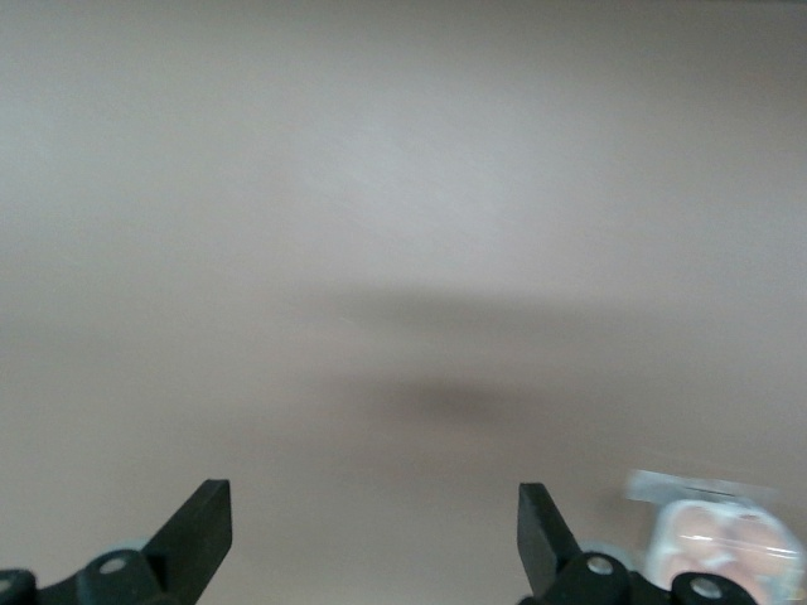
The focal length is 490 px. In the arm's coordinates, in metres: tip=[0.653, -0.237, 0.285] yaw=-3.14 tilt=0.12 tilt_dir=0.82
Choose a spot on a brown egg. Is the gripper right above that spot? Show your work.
Brown egg: pixel (696, 528)
Where the gripper would land: (423, 317)
Gap right in the picture ≈ 0.246 m
Gap up in the picture ≈ -0.188 m
Picture right, in the arm's axes = (cos(yaw), sin(yaw)) = (cos(-3.14), sin(-3.14)) = (-1.000, -0.002)
Picture up, in the arm's axes = (-sin(yaw), cos(yaw)) = (0.002, -1.000)
Move = gap right × picture right + gap up × picture up = 0.246 × (-1.000, -0.002) + (-0.188) × (0.002, -1.000) = (-0.246, 0.188) m
Target = tip + move = (0.653, -0.237) + (-0.246, 0.188) = (0.407, -0.049) m
Distance to move = √((-0.246)² + 0.188²) = 0.310 m
Lined up (within 0.02 m)? 0.310 ≥ 0.02, so no
